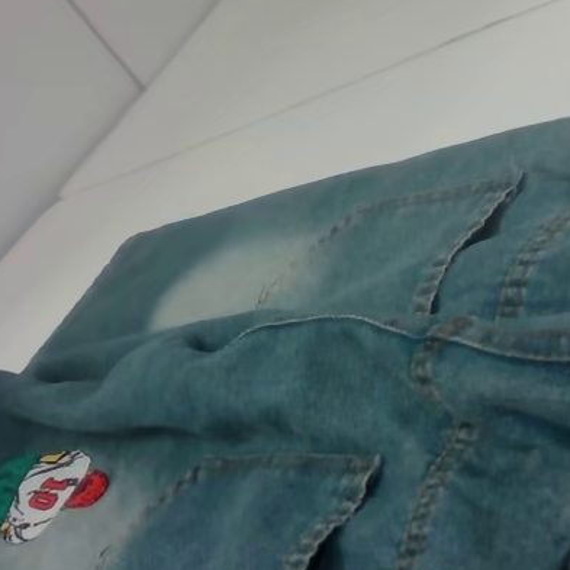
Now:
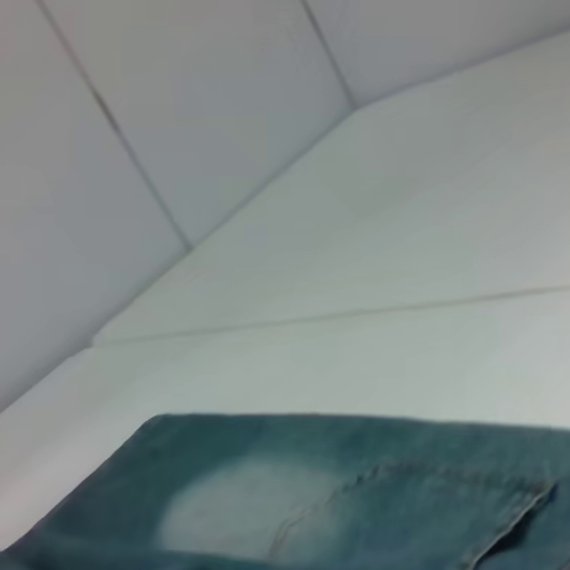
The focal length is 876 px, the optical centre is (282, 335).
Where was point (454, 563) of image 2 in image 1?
[430, 263]
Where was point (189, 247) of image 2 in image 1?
[142, 87]
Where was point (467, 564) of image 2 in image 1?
[443, 261]
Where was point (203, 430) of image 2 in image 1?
[179, 234]
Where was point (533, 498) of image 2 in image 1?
[502, 193]
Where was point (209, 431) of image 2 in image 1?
[185, 234]
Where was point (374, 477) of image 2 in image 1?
[348, 224]
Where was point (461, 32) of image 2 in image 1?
out of view
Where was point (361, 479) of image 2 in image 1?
[336, 229]
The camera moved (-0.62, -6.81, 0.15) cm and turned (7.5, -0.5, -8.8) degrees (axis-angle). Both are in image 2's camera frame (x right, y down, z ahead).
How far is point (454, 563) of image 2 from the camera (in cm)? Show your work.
In image 1: (430, 263)
Lens distortion: small
Corrected for the turn = (430, 263) rotated by (-7.5, 0.5, 8.8) degrees = (438, 402)
Parallax in y = 402 - 563 = -161 px
Pixels from centre = 402 - 335 = 67 px
Depth = (focal length · move down - pixels from centre · move ahead) / parallax = (876 · (-6.81) - 67 · 0.15) / (-161) = (-5965.56 - 10.05) / (-161) = -5975.61 / (-161) = 37.1 cm
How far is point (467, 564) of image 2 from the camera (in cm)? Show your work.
In image 1: (443, 261)
Lens distortion: small
Corrected for the turn = (443, 261) rotated by (-7.5, 0.5, 8.8) degrees = (451, 402)
Parallax in y = 402 - 564 = -162 px
Pixels from centre = 402 - 335 = 67 px
Depth = (focal length · move down - pixels from centre · move ahead) / parallax = (876 · (-6.81) - 67 · 0.15) / (-162) = (-5965.56 - 10.05) / (-162) = -5975.61 / (-162) = 36.9 cm
